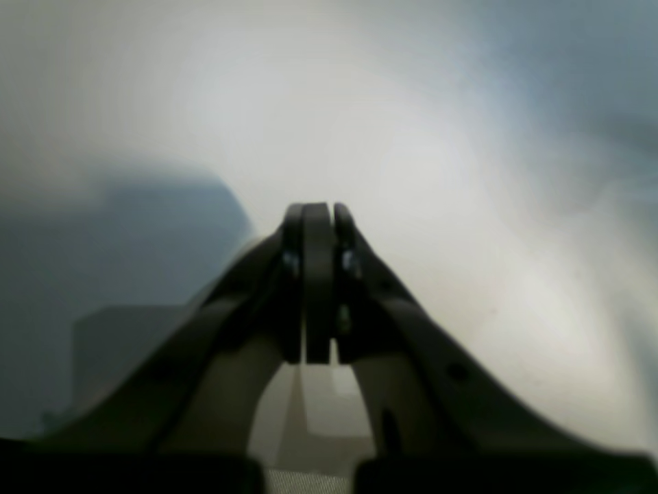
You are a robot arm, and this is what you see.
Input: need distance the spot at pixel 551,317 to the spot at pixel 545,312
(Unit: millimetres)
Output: 3 mm
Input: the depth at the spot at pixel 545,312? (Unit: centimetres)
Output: 14 cm
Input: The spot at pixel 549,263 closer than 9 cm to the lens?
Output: no
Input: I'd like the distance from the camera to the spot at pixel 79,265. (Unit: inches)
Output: 5 in
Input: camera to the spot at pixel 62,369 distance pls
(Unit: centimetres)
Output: 14 cm
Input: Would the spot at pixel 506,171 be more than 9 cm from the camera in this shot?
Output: yes
